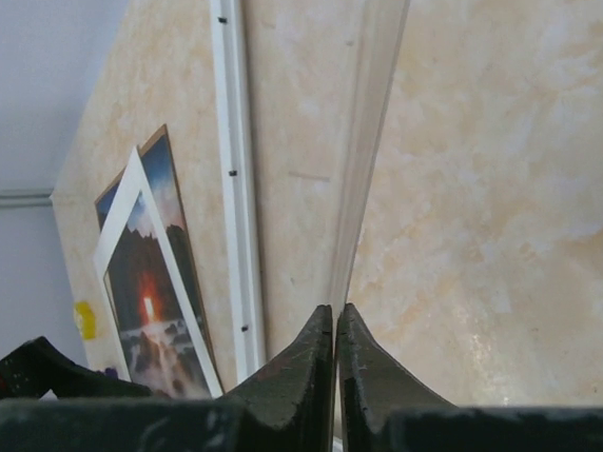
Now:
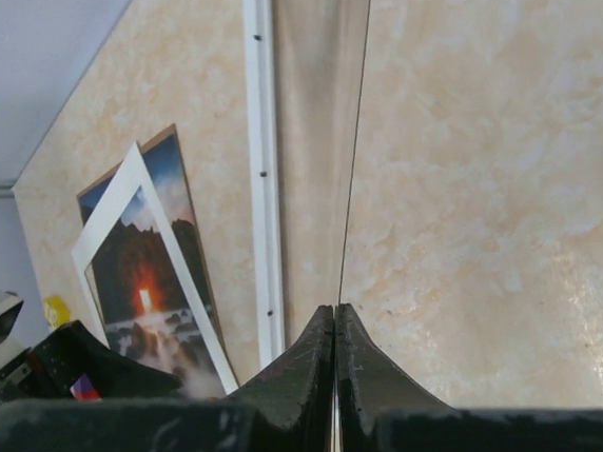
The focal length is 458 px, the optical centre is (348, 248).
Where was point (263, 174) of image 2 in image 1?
[232, 173]
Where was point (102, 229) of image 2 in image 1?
[114, 235]
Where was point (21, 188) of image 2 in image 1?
[56, 195]
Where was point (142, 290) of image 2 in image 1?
[146, 298]
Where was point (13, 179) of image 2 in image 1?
[51, 187]
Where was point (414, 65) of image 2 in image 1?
[382, 34]
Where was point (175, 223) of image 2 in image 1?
[169, 229]
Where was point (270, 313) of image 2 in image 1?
[245, 328]
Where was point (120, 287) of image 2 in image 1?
[130, 294]
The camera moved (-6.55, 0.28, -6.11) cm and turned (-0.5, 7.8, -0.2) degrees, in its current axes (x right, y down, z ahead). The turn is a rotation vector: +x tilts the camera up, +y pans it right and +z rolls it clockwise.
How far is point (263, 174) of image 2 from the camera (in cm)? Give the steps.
Match in image 1: (232, 173)
Lens distortion: small
Corrected for the turn = (232, 173) rotated by (0.5, -7.8, 0.2) degrees = (163, 165)
Shift in x = 163 - 263 = -100 px
Pixels from centre = 163 - 348 = -185 px
Depth = (focal length × move right - pixels from centre × move ahead) / shift = (458 × (-6.55) - (-185) × (-6.11)) / (-100) = (-2999.9 - 1130.35) / (-100) = -4130.25 / (-100) = 41.3 cm
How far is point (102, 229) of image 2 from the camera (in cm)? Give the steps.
Match in image 1: (114, 235)
Lens distortion: small
Corrected for the turn = (114, 235) rotated by (0.5, -7.8, 0.2) degrees = (29, 229)
Shift in x = 29 - 102 = -73 px
Pixels from centre = 29 - 348 = -319 px
Depth = (focal length × move right - pixels from centre × move ahead) / shift = (458 × (-6.55) - (-319) × (-6.11)) / (-73) = (-2999.9 - 1949.09) / (-73) = -4948.99 / (-73) = 67.8 cm
